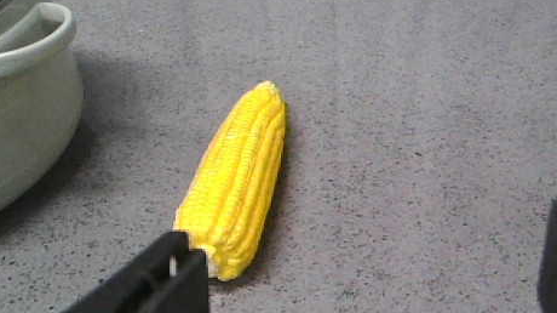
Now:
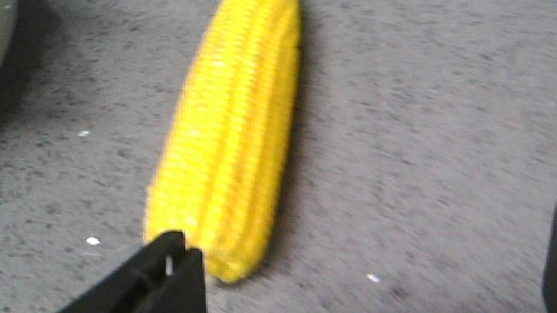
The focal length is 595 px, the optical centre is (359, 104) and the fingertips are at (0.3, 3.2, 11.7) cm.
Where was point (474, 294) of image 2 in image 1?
[404, 294]
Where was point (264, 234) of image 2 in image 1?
[255, 240]
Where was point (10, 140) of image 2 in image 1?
[62, 202]
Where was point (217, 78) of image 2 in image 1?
[229, 144]
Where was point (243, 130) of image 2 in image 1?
[246, 174]
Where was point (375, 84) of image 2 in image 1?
[338, 169]
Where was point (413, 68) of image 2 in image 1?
[366, 160]
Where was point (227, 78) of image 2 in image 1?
[236, 144]
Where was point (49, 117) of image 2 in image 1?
[93, 188]
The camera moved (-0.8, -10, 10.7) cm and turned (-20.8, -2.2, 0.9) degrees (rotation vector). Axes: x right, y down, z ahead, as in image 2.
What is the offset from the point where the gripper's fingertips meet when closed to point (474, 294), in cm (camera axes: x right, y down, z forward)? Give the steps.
In image 1: (404, 294)
Lens distortion: small
Without the rotation = (404, 294) rotated by (20.8, 2.2, -0.9) degrees = (426, 71)
Disparity in y = 71 - 294 = -223 px
Pixels from centre = 71 - 104 = -33 px
Depth = (focal length * move down - pixels from centre * move ahead) / disparity = (595 * (-10) - (-33) * 10.7) / (-223) = (-5950 - (-353.1)) / (-223) = -5596.9 / (-223) = 25.1 cm
Right of the camera = (x - centre x) * depth / focal length = (474 - 359) * 25.1 / 595 = 4.9 cm
Down from the camera = (y - centre y) * depth / focal length = (294 - 104) * 25.1 / 595 = 8.0 cm
From the fingertips = (right, down, depth) - fingertips = (4.9, 8.0, 25.1) - (0.3, 3.2, 11.7) = (4.6, 4.8, 13.4) cm
Between the fingers? no
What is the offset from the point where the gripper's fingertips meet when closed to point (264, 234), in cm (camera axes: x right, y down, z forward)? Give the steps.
In image 1: (255, 240)
Lens distortion: small
Without the rotation = (255, 240) rotated by (20.8, 2.2, -0.9) degrees = (281, 22)
Disparity in y = 22 - 234 = -212 px
Pixels from centre = 22 - 104 = -82 px
Depth = (focal length * move down - pixels from centre * move ahead) / disparity = (595 * (-10) - (-82) * 10.7) / (-212) = (-5950 - (-877.4)) / (-212) = -5072.6 / (-212) = 23.9 cm
Right of the camera = (x - centre x) * depth / focal length = (264 - 359) * 23.9 / 595 = -3.8 cm
Down from the camera = (y - centre y) * depth / focal length = (234 - 104) * 23.9 / 595 = 5.2 cm
From the fingertips = (right, down, depth) - fingertips = (-3.8, 5.2, 23.9) - (0.3, 3.2, 11.7) = (-4.1, 2.0, 12.2) cm
Between the fingers? no
